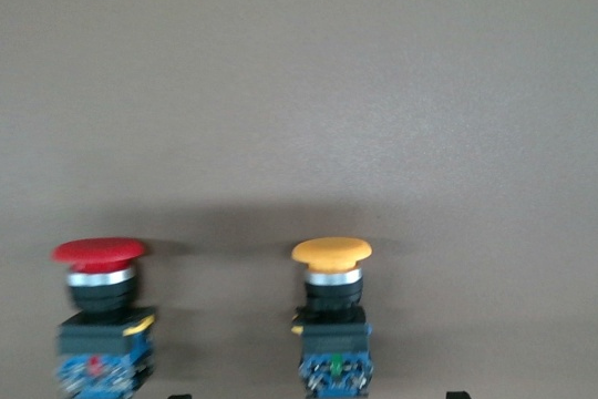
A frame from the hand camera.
**What's the distance to the red-capped button seen at (103, 254) from the camera position? In m, please.**
Somewhere near 0.204 m.

**The yellow button seen at (327, 254): how long? In m, please.**
0.039 m end to end.

**Tell me how far it is between the yellow button seen at (327, 254) and the red-capped button seen at (103, 254). In m, please.**
It's about 0.107 m.

